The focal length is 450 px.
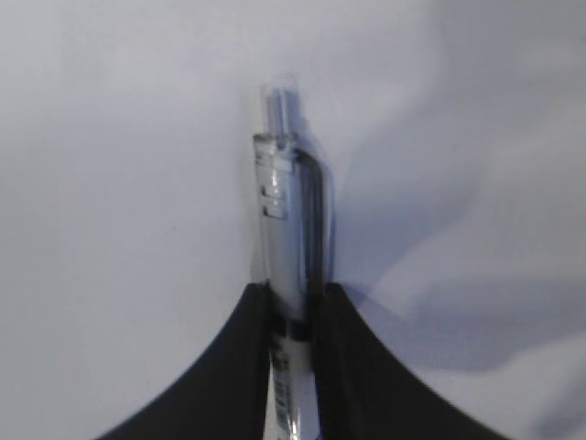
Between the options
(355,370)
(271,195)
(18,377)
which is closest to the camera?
(355,370)

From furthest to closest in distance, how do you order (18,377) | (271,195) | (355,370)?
(18,377) → (271,195) → (355,370)

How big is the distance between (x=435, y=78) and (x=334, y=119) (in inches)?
0.98

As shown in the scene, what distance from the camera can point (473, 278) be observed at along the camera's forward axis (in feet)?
0.380

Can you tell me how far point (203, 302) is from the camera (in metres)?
0.124

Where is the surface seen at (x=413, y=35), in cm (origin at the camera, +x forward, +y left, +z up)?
(10.2, -2.7, 3.8)

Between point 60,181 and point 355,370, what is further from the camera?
point 60,181

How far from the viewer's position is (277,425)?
0.120m

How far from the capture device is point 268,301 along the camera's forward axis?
108 mm

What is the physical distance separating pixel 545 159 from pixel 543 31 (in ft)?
0.094

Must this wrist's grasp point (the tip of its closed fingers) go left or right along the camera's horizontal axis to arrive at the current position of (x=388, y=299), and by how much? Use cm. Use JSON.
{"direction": "right", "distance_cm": 2.6}

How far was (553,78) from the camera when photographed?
10.2 cm

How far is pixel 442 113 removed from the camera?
0.106 metres

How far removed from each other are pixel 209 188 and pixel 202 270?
2.3cm

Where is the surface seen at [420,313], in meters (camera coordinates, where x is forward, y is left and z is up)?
(0.120, -0.033, -0.030)

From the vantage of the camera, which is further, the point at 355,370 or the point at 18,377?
the point at 18,377

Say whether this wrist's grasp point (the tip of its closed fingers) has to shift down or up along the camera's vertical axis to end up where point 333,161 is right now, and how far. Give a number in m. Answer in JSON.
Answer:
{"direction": "up", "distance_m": 0.035}

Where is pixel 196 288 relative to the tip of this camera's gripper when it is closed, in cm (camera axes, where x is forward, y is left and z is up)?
(0.2, 2.6, 0.2)

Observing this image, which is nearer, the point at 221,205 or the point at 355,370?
the point at 355,370

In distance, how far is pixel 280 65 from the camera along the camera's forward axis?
10.6cm

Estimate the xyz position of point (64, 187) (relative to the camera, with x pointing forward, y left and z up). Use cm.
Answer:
(11.9, 6.1, 0.4)

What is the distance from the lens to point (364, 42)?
0.104m

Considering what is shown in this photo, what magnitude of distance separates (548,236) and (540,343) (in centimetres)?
3.0

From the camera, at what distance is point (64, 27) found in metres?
0.108

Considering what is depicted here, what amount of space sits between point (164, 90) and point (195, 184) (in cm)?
2.4

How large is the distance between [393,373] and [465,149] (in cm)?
5.7

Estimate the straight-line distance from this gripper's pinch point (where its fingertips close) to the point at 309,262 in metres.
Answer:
0.016
